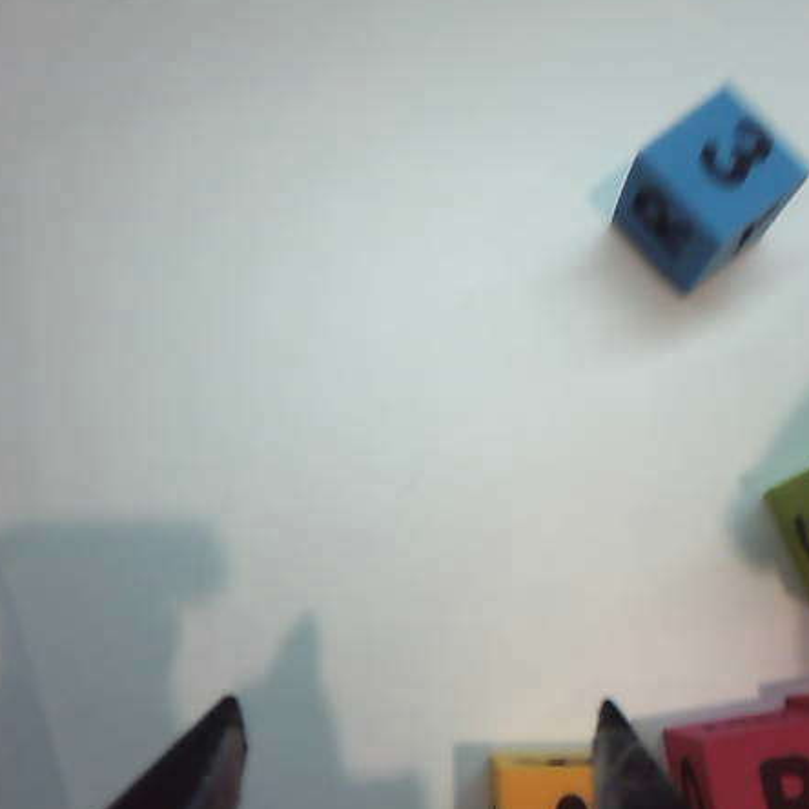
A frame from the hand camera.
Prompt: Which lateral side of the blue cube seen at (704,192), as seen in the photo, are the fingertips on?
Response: Left.

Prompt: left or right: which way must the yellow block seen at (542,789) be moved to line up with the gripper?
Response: Left.

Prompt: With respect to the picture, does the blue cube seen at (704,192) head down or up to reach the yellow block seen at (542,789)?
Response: Down.

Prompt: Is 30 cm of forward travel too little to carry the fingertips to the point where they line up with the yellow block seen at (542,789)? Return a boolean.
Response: False

